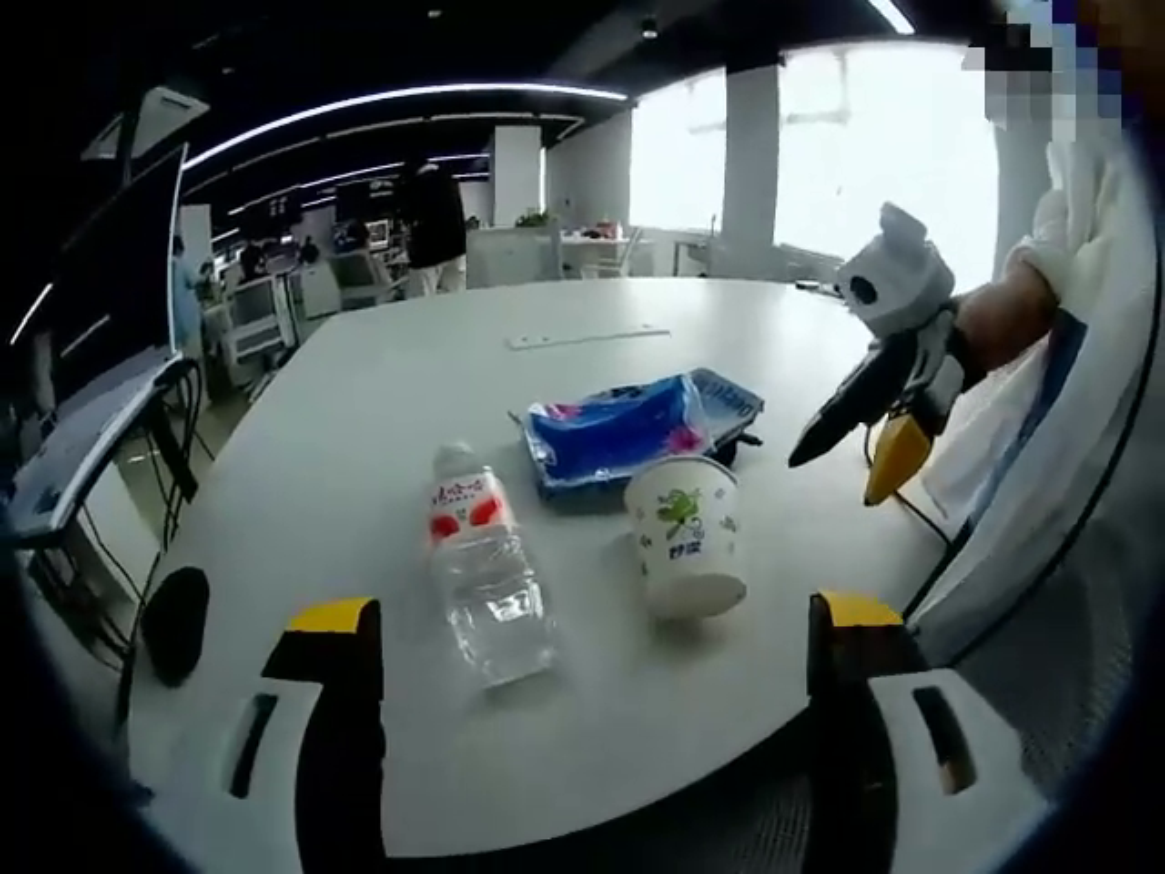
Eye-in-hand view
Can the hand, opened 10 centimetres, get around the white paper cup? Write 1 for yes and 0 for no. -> 1
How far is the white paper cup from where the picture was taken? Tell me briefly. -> Roughly 18.9 centimetres.
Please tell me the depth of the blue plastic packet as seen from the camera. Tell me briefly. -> 30.0 centimetres from the camera.
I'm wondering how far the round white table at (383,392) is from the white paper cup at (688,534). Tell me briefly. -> Roughly 43.6 centimetres.
